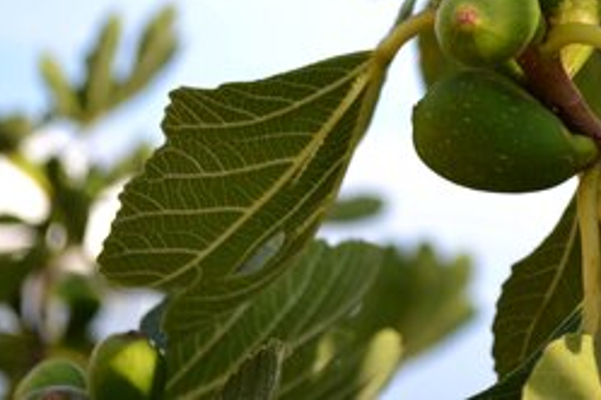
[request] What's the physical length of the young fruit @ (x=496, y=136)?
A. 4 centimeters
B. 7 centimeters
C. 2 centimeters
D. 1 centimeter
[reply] A
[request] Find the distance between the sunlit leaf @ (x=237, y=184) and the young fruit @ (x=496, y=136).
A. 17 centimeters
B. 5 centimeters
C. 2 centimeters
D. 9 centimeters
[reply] D
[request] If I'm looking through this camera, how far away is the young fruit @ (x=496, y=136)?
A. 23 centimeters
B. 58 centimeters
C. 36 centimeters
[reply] B
